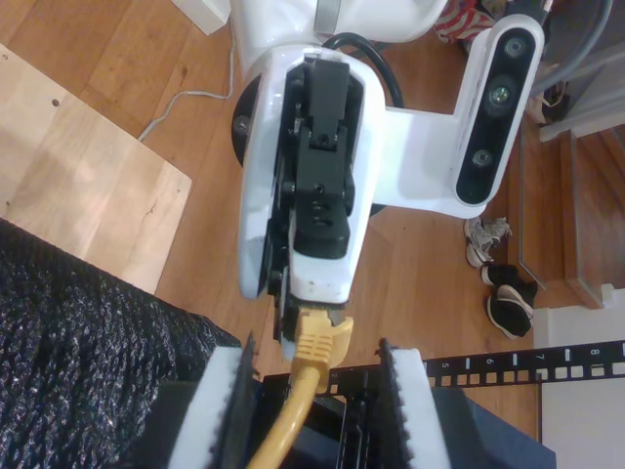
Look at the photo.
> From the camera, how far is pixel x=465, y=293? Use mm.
2892 mm
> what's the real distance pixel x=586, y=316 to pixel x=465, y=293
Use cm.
78.1 cm
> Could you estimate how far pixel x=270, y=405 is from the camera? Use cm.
69.7 cm
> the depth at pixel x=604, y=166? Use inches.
147.0 in
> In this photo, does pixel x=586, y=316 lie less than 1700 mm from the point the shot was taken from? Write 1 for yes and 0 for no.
0
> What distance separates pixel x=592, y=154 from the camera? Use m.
3.692 m
